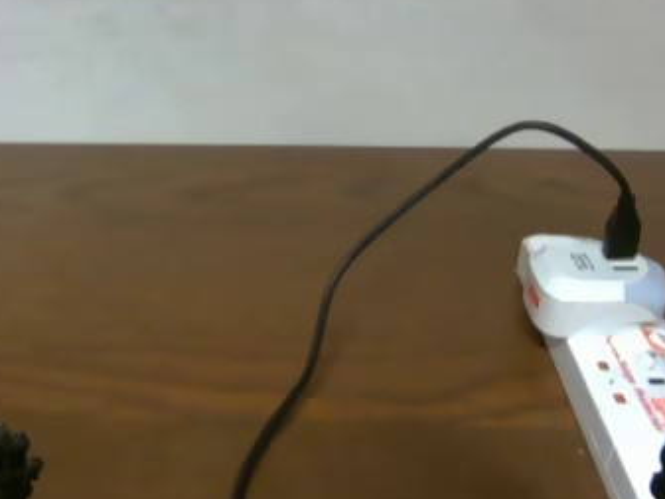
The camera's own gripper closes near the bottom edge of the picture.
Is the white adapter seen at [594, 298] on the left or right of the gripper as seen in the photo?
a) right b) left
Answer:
a
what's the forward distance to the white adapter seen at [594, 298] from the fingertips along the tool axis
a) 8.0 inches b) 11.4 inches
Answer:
a
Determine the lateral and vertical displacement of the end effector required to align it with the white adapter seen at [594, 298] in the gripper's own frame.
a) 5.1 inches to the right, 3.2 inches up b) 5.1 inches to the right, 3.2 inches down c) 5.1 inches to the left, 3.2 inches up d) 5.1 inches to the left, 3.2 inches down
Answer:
b
